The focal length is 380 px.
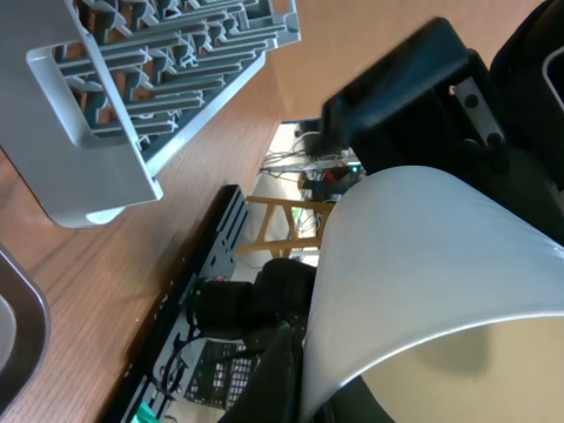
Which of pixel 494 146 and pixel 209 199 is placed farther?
pixel 209 199

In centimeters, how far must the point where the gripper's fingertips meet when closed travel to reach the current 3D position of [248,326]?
31.0

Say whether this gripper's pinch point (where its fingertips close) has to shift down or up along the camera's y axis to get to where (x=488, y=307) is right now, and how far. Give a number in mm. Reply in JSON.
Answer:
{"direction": "up", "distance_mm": 19}

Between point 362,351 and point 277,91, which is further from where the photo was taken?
point 277,91

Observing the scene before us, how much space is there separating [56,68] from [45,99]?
0.066 feet

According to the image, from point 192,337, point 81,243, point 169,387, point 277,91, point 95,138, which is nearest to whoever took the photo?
point 95,138

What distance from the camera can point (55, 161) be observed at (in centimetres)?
26.7

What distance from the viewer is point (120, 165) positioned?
0.848 feet

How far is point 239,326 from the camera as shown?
0.40 m

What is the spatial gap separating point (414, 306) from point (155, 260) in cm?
39.8

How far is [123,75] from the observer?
0.38m

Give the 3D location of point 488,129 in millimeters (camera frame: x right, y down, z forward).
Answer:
(83, -33, 149)

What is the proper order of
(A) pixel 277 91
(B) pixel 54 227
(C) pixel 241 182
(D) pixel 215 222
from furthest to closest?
(A) pixel 277 91
(C) pixel 241 182
(D) pixel 215 222
(B) pixel 54 227

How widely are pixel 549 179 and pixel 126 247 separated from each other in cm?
35.5

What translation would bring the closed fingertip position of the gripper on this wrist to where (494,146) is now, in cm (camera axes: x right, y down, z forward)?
(8.2, -6.0, 5.4)

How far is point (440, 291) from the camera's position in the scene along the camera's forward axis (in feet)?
0.20

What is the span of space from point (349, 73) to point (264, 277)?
529 millimetres

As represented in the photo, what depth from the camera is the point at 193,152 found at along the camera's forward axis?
50.4 cm

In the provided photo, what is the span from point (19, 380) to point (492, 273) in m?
0.32

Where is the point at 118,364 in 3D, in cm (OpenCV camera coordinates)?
(-15.4, 14.4, 36.5)

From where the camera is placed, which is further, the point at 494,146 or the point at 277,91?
the point at 277,91

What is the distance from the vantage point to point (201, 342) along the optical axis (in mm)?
448

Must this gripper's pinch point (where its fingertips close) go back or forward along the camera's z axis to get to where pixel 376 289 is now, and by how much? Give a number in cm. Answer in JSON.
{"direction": "back", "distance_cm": 2.6}

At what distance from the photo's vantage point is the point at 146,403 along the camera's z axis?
1.207ft

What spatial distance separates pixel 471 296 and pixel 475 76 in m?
0.12

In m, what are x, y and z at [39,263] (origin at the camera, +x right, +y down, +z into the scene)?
(-0.181, 0.039, 0.293)

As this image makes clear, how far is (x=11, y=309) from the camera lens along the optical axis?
27.0 centimetres
